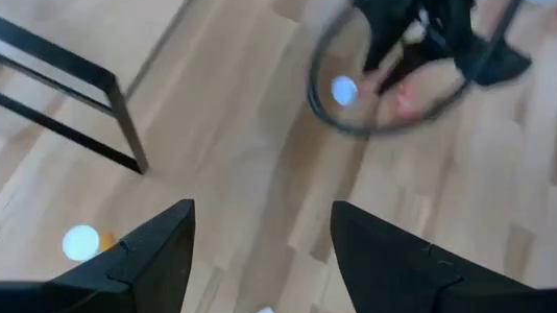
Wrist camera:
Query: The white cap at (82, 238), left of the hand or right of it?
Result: left
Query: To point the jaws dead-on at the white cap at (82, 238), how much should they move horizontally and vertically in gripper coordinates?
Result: 15.4 cm to the left, then 12.0 cm down
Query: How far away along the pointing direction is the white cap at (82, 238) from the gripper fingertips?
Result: 16.9 cm
